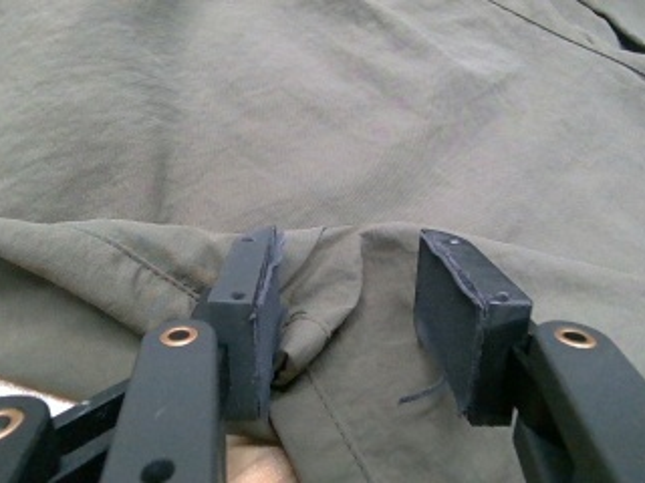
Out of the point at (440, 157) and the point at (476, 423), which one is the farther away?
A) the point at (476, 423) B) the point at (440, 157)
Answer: B
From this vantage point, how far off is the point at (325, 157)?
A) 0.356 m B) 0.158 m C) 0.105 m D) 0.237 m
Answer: B
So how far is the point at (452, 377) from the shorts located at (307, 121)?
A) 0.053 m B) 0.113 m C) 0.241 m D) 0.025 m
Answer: B
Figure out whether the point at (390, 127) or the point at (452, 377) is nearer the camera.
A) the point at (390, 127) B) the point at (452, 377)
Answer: B
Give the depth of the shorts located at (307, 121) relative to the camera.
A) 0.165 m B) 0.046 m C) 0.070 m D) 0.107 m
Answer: A
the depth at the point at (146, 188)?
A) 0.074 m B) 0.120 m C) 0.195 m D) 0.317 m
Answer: B
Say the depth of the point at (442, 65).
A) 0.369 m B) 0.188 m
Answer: B
